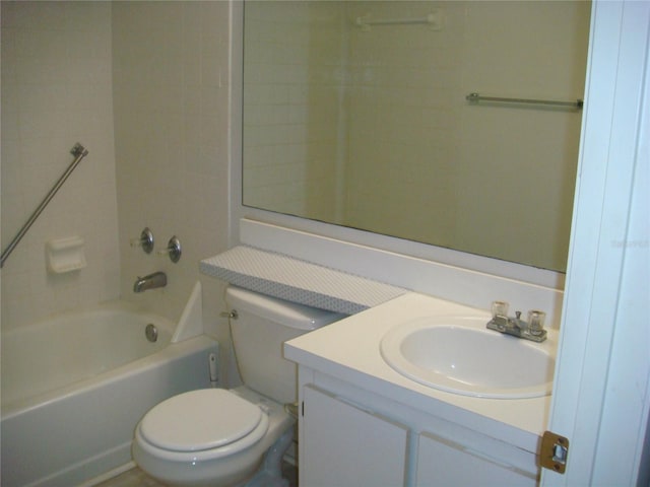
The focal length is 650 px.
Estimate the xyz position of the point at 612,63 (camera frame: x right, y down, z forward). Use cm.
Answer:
(29, -18, 67)

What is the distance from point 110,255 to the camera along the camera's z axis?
3014mm

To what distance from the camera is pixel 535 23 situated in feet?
8.25

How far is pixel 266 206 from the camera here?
2463 mm

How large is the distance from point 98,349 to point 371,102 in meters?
1.65

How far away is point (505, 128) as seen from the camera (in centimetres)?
263

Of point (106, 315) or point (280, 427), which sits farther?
point (106, 315)

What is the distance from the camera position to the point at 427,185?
9.32 ft

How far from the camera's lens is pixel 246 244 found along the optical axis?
2.44 metres

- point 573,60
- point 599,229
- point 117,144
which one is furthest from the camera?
point 117,144

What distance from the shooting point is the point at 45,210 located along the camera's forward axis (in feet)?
9.04

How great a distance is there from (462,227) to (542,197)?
12.7 inches

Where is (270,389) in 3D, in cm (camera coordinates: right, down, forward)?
(-18, 49, 220)

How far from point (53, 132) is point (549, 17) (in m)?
2.04

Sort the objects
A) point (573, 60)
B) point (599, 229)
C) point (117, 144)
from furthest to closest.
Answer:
point (117, 144) → point (573, 60) → point (599, 229)

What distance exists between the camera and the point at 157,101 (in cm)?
267

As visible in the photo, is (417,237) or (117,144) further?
(117,144)

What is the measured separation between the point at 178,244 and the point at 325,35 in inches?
43.5

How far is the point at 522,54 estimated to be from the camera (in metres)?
2.58

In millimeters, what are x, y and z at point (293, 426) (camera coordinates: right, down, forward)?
(-106, 607, 2162)

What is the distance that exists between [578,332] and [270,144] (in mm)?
1994

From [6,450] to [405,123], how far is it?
1999 mm

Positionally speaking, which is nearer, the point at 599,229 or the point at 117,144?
the point at 599,229
